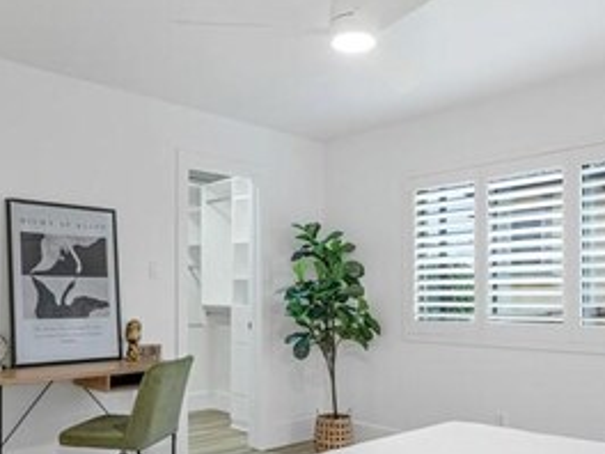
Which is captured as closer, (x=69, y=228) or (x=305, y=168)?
(x=69, y=228)

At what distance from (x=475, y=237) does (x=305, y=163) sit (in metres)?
1.63

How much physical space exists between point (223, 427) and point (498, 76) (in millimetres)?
3708

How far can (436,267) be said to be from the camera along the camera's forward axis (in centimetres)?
462

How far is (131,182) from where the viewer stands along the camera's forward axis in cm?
422

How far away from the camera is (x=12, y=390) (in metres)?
3.64

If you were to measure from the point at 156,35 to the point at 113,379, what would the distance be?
6.12 ft

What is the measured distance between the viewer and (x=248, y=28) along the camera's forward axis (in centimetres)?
321

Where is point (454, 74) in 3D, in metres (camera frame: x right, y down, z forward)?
(0.91, -0.88, 3.85)

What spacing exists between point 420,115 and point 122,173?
2129 millimetres

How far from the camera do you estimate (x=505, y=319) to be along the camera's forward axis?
414 centimetres

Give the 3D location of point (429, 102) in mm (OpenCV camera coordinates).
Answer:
(868, -822, 4389)

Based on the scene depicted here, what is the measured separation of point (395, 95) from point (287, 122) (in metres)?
0.98

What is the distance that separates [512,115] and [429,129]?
67cm

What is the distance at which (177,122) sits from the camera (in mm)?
4497

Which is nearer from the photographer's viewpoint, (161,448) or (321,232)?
(161,448)

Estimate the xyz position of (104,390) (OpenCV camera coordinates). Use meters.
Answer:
(-1.11, 0.94, 3.59)

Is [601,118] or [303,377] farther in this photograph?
[303,377]

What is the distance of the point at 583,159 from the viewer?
381 cm

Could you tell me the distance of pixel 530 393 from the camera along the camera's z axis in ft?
12.9

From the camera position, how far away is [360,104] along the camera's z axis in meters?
4.45
